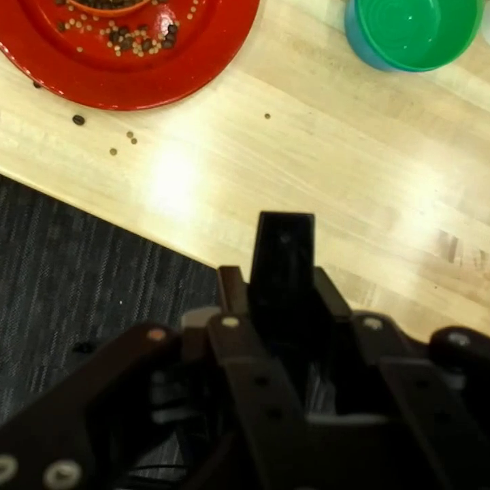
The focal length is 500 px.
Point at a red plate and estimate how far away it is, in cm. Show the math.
Location: (127, 82)
Endpoints: (5, 55), (234, 55)
Apparent size = 234 - 5 = 229 px
True size ≈ 19.9 cm
Distance from the camera = focal length * true size / apparent size = 500 * 19.9 / 229 = 43.4 cm
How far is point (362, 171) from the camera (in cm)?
50.1
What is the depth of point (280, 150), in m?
0.488
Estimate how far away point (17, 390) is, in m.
1.491
